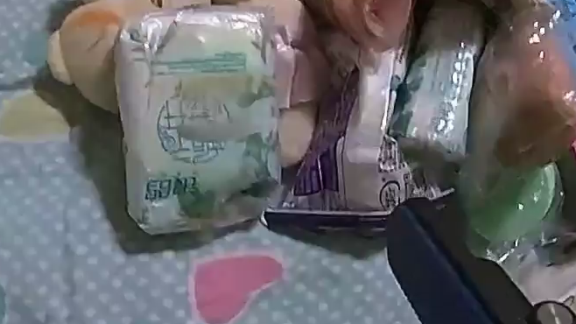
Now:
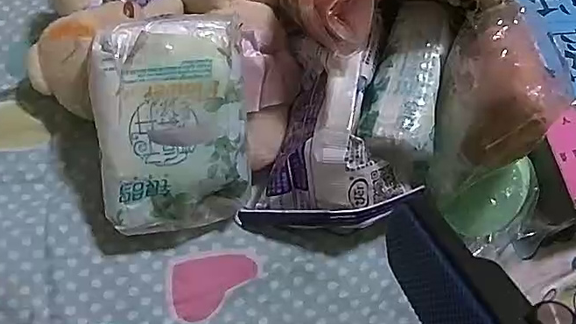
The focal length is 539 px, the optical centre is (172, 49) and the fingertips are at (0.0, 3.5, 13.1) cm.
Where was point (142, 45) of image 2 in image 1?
[173, 35]
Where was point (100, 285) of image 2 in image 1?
[121, 286]
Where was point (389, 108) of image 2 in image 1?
[424, 108]
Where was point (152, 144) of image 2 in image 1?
[181, 139]
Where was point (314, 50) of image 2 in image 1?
[346, 46]
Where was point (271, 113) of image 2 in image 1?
[301, 110]
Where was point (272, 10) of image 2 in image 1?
[302, 4]
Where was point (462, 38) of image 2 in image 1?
[496, 39]
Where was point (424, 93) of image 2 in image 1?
[458, 94]
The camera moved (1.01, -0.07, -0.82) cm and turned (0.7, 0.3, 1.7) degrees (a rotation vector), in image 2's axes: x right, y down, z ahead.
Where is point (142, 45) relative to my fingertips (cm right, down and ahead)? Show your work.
Same point in image 1: (173, 35)
Lens distortion: small
Corrected for the turn = (173, 35) rotated by (-0.7, -0.3, -1.7) degrees = (170, 42)
Disparity in x = 170 − 142 = 28 px
Pixels from centre = 170 − 172 = -2 px
Depth = (focal length × move right − pixels from centre × move ahead) ÷ disparity = (539 × 1.01 − (-2) × (-0.82)) ÷ 28 = (544.39 − 1.64) ÷ 28 = 542.75 ÷ 28 = 19.4 cm
Right of the camera = (x − centre x) × depth ÷ focal length = (142 − 172) × 19.4 ÷ 539 = -1.1 cm
Down from the camera = (y − centre y) × depth ÷ focal length = (45 − 49) × 19.4 ÷ 539 = -0.1 cm
Offset = (right, down, depth) − fingertips = (-1.1, -0.1, 19.4) − (0.0, 3.5, 13.1) = (-1.1, -3.6, 6.3) cm
Between the fingers? no
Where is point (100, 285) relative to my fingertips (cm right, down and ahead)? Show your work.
Same point in image 1: (121, 286)
Lens distortion: too large to triangulate
Depth ≈ 18.3 cm
Right of the camera ≈ -2.6 cm
Down from the camera ≈ 8.7 cm
Offset = (right, down, depth) − fingertips = (-2.6, 8.7, 18.3) − (0.0, 3.5, 13.1) = (-2.6, 5.2, 5.2) cm
Between the fingers? no
